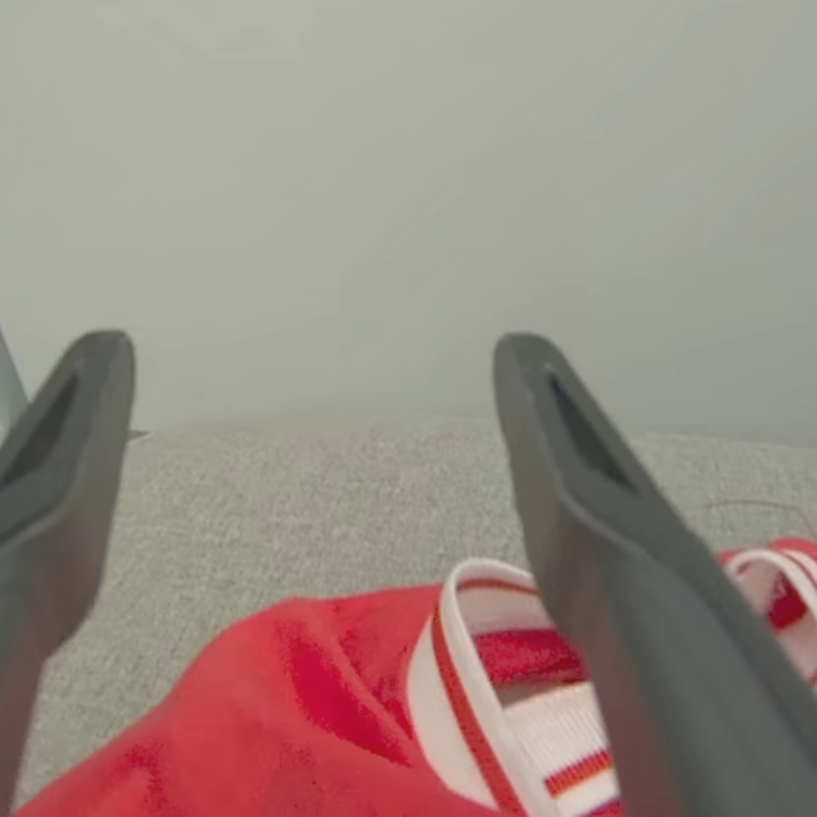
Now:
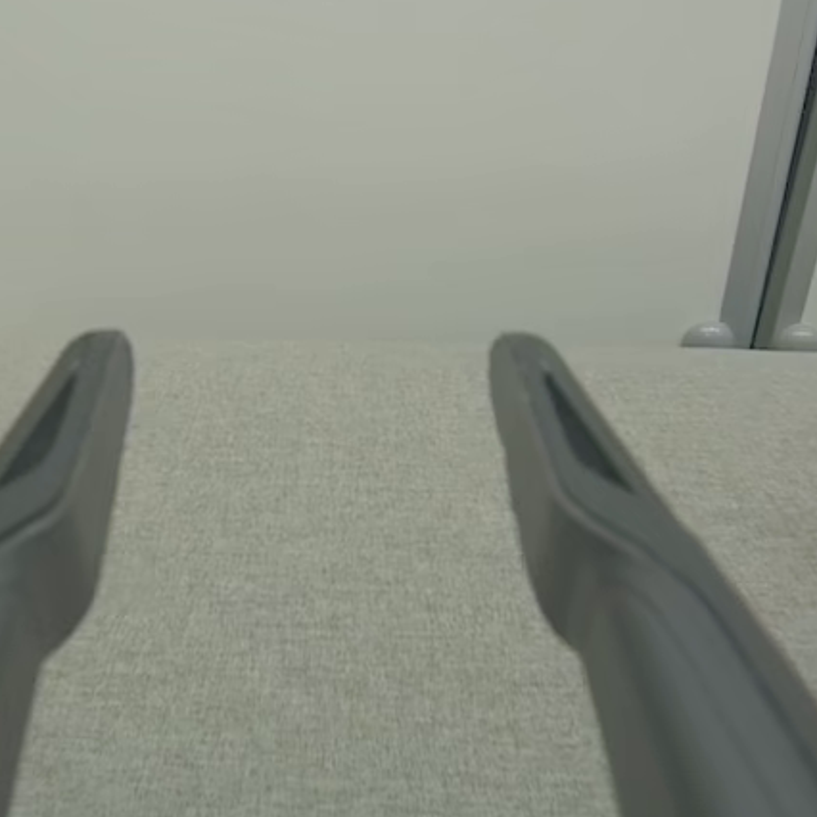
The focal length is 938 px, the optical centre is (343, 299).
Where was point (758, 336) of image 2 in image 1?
out of view
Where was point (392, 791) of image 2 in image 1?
out of view
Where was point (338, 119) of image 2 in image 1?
out of view
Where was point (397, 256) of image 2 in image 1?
out of view
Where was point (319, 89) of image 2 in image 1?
out of view
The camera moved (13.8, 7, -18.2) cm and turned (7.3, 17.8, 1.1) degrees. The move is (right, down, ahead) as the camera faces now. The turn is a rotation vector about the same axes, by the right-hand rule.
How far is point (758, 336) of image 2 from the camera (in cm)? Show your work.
Match in image 1: out of view, so can't triangulate
Estimated depth: about 74.6 cm
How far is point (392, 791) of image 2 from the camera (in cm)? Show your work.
Match in image 1: out of view, so can't triangulate
Estimated depth: about 22.3 cm
